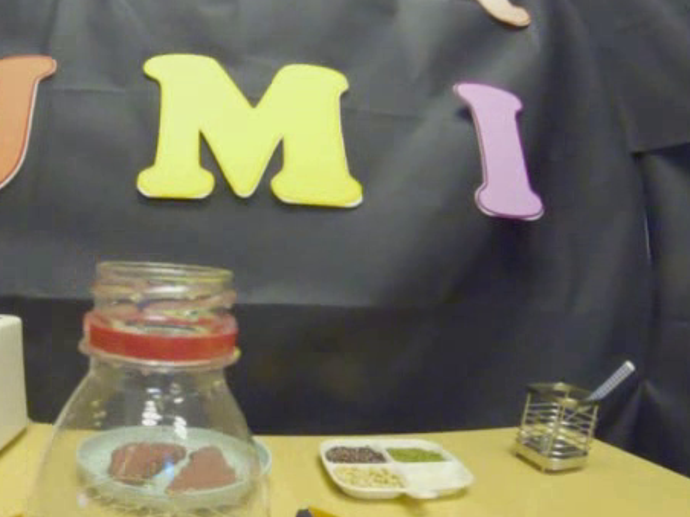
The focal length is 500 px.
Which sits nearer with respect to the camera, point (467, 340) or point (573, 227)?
point (467, 340)

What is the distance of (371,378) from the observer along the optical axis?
740mm

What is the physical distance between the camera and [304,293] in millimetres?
718

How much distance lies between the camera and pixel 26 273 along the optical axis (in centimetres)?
58.5

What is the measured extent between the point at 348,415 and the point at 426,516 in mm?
351

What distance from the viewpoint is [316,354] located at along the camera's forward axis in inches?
27.99

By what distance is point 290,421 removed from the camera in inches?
26.90

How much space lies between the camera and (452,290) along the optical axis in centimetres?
81.3

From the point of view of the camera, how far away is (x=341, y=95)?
81.9cm

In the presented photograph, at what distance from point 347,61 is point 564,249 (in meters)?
0.555

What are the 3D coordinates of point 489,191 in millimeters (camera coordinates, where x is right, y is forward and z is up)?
(267, 875, 142)

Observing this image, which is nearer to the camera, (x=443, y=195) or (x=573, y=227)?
(x=443, y=195)

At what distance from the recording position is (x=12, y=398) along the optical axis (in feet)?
1.432

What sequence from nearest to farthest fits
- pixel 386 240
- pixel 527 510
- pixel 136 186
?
1. pixel 527 510
2. pixel 136 186
3. pixel 386 240

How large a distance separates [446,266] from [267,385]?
361mm

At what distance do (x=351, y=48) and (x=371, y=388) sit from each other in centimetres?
67.1

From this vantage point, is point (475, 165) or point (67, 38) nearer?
point (67, 38)

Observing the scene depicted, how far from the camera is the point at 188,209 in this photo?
68.7 cm

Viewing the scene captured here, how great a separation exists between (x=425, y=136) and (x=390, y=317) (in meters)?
0.363

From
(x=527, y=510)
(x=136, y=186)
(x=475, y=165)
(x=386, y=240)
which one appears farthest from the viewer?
(x=475, y=165)

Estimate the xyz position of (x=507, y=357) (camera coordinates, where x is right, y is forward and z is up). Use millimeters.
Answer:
(298, 842, -181)

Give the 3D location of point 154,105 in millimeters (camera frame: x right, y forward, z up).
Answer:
(-271, 706, 281)

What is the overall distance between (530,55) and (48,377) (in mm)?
1201
